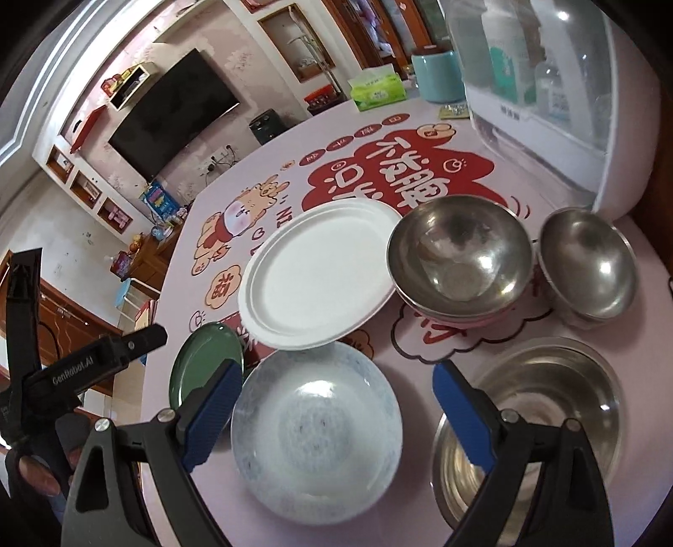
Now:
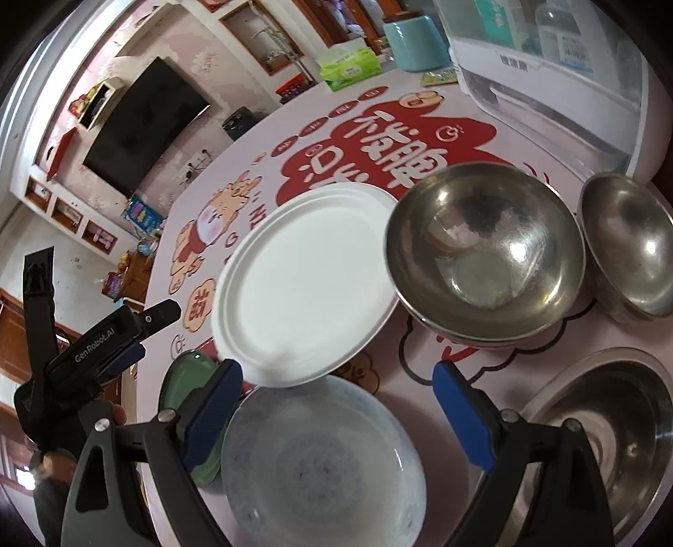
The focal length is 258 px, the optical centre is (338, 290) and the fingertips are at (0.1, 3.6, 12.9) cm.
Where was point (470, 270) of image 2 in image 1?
[450, 273]
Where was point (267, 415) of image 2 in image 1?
[279, 375]
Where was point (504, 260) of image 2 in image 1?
[476, 268]
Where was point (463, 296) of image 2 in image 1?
[442, 292]
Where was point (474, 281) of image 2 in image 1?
[452, 281]
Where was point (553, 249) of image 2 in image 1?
[511, 263]
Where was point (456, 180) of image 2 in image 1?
[444, 208]
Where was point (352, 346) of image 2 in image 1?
[354, 322]
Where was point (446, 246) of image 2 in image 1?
[433, 255]
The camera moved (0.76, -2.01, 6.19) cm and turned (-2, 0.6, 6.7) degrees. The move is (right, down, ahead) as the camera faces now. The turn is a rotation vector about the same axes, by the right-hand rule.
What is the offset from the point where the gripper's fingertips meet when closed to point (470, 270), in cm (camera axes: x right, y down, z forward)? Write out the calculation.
Match in image 1: (450, 273)
Lens distortion: too large to triangulate
Depth: about 14.8 cm
Right of the camera: about 8.4 cm
Down from the camera: about -1.3 cm
Offset = (right, down, depth) - fingertips = (8.4, -1.3, 14.8) - (0.1, 3.6, 12.9) = (8.3, -4.9, 1.9) cm
Is that point where the fingertips would close? no
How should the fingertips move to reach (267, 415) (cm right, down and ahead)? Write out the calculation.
Match in image 1: (279, 375)
Lens distortion: too large to triangulate
Depth: about 19.5 cm
Right of the camera: about -6.0 cm
Down from the camera: about 10.6 cm
Offset = (right, down, depth) - fingertips = (-6.0, 10.6, 19.5) - (0.1, 3.6, 12.9) = (-6.1, 7.0, 6.6) cm
Is that point where the fingertips would close? no
